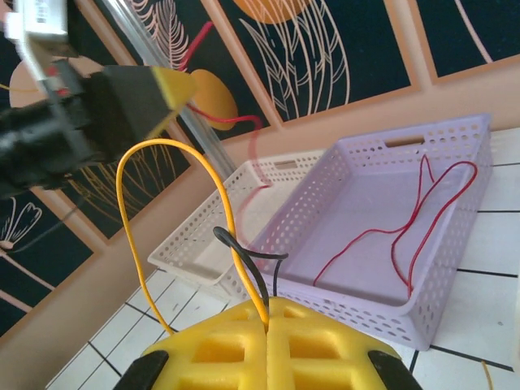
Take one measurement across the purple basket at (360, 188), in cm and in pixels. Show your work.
True size ≈ 26.0 cm
Edge pixels: (303, 180), (467, 238)
Size in pixels = sqrt((467 - 303)^2 + (238 - 180)^2) = 174 px
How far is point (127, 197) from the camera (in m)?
0.810
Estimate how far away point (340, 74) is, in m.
0.623
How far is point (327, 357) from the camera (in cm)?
7.2
